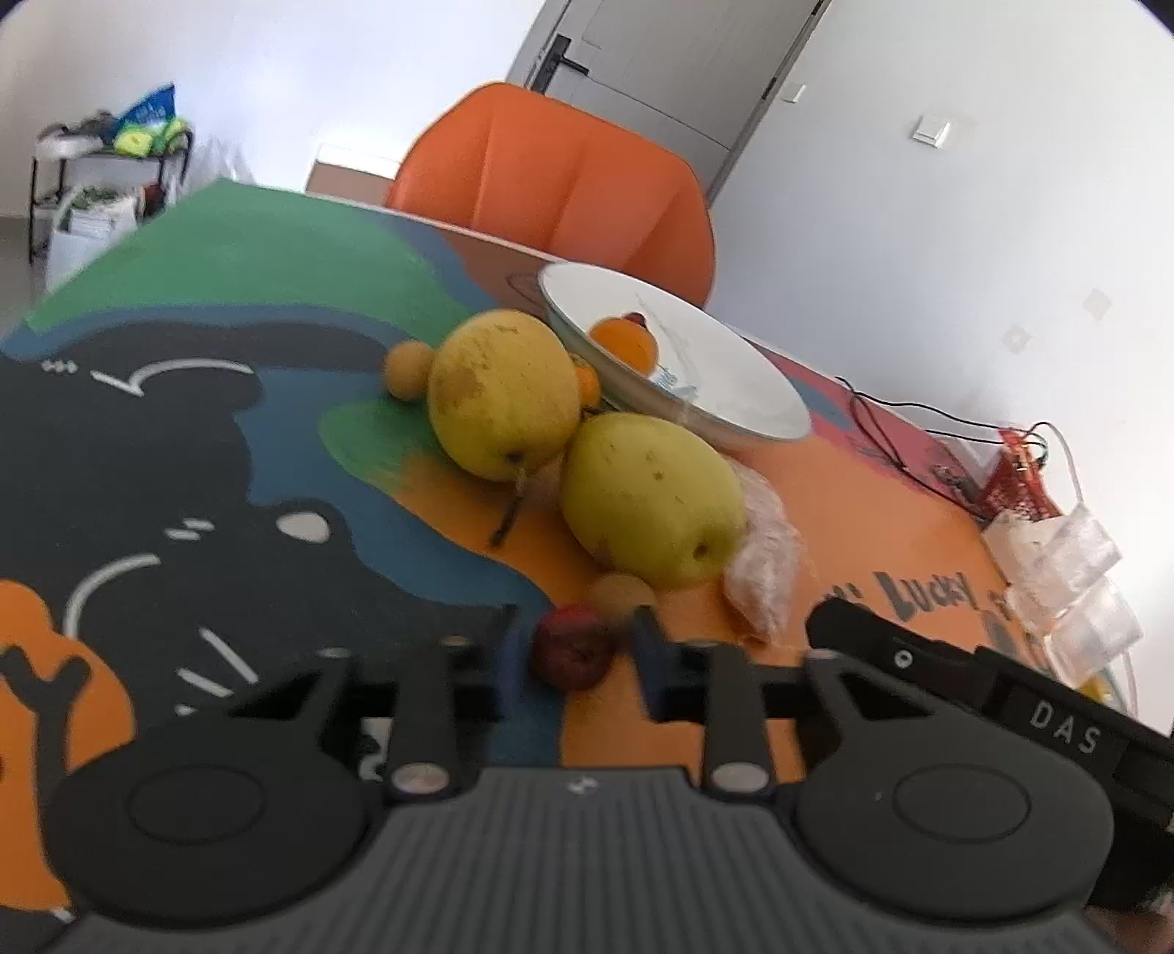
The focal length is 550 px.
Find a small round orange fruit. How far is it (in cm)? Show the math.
Location: (625, 339)
Edge pixels: (603, 319), (658, 358)
Size in the image = √((658 − 603)² + (358 − 319)²) = 67 px
Physical size ≈ 3.8 cm
Distance = focal length × physical size / size in the image = 550 × 3.8 / 67 = 31.2 cm
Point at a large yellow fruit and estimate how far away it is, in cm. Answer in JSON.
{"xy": [503, 385], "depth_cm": 18.7}
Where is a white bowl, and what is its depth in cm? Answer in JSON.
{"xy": [711, 382], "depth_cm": 39.8}
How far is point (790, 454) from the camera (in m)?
0.391
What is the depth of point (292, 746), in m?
0.060
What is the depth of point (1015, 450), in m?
0.557
